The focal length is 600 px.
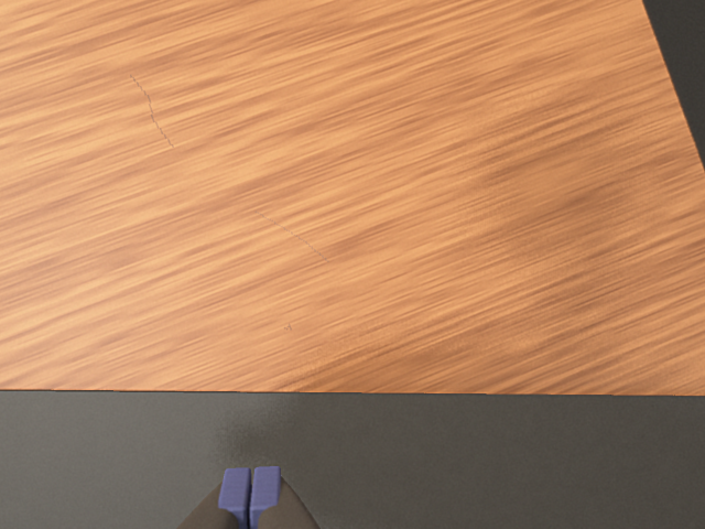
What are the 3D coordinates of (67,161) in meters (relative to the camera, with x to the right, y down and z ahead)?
(-0.083, -0.030, 0.169)

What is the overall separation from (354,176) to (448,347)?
60 millimetres

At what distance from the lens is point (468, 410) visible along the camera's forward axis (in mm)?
183

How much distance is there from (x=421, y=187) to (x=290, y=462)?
9.1cm

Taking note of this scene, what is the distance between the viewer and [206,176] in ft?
0.573

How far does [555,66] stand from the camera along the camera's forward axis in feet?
0.630

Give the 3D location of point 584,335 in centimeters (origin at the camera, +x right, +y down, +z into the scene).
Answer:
(7.2, 2.2, 19.1)

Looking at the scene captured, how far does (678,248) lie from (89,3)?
0.643 ft

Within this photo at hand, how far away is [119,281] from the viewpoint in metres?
0.170

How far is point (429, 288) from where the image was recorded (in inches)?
7.25

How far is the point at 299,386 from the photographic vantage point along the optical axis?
0.177m

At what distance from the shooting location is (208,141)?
0.574 feet

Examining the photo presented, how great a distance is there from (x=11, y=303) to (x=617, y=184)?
0.615 ft

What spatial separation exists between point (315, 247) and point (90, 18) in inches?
3.72

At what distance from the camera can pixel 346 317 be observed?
0.180m

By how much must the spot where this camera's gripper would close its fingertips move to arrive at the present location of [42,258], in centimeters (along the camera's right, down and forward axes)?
(-6.9, -4.9, 4.2)

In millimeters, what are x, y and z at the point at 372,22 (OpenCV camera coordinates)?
(6, -74, 183)

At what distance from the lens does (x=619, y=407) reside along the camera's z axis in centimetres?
19.0

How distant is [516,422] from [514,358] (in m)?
0.019
